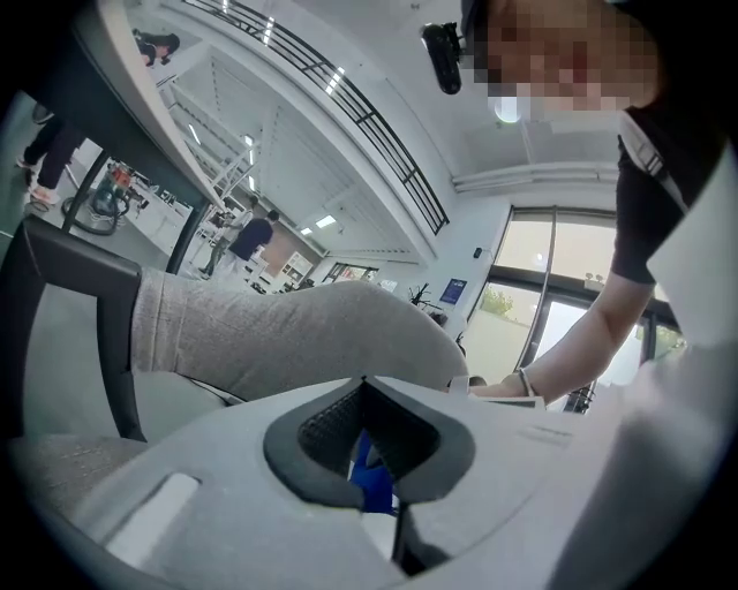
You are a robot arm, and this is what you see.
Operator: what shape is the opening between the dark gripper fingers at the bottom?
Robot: it's roughly a diamond shape, with a point at the top.
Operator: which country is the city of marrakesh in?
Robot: marrakesh is in morocco.
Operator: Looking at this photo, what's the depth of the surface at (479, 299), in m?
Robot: 2.55 meters
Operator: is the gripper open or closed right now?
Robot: it looks partly open, with a gap between the two fingers.
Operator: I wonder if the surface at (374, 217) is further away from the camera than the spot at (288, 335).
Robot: Yes
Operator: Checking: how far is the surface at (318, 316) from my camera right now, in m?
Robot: 0.25 meters
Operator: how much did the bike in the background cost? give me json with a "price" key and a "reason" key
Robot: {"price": null, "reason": "can't tell what it cost from a photo"}
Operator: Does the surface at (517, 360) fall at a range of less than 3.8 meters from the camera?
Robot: Yes
